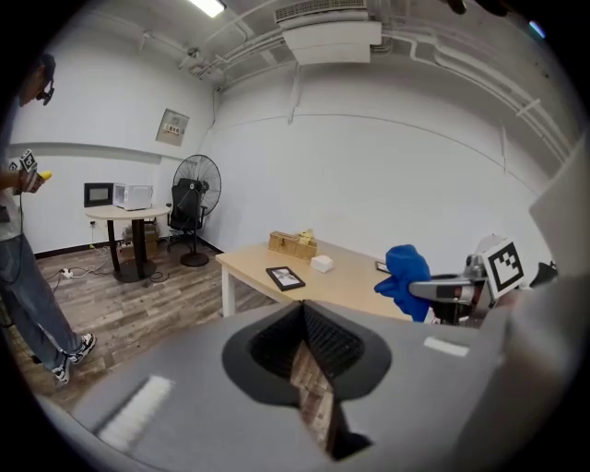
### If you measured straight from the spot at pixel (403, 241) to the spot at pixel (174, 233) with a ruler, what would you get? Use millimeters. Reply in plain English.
In the real scene, the spot at pixel (403, 241) and the spot at pixel (174, 233) are separated by 3325 millimeters, point to point.

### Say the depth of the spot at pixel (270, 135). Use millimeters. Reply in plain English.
The spot at pixel (270, 135) is at a depth of 1550 millimeters.

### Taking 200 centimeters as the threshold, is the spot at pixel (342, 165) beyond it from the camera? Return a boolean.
False

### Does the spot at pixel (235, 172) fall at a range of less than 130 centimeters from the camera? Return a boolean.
False

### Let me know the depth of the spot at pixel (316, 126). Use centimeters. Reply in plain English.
The estimated depth of the spot at pixel (316, 126) from the camera is 129.9 centimeters.

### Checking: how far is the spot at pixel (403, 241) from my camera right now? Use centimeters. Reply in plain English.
The range from the camera to the spot at pixel (403, 241) is 107.8 centimeters.

